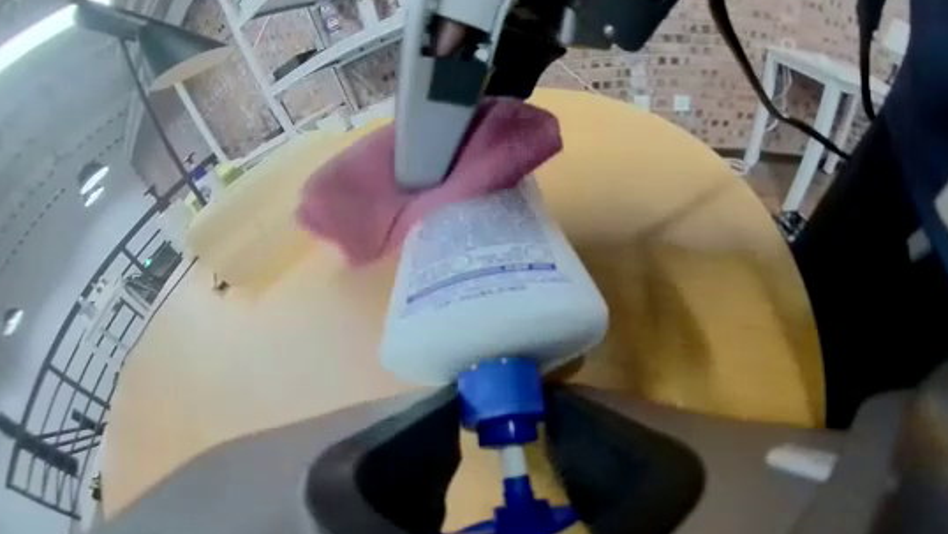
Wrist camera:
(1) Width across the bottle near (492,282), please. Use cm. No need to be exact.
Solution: 8
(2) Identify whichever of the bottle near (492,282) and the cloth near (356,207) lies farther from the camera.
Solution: cloth
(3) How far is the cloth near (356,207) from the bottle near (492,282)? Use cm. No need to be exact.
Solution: 9
